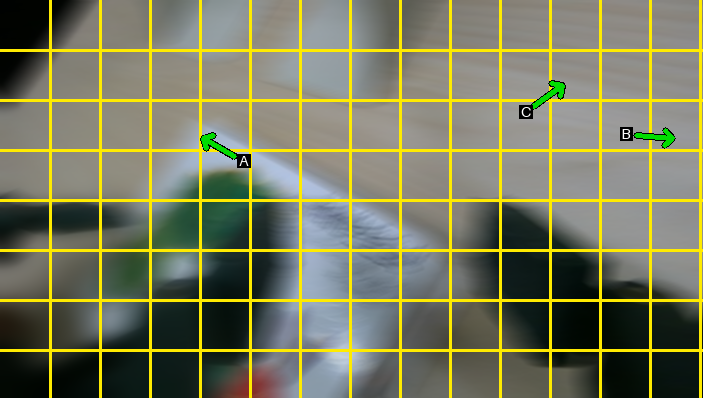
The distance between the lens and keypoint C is 6.2 inches.
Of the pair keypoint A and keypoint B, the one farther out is keypoint A.
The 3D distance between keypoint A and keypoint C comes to 7.8 inches.
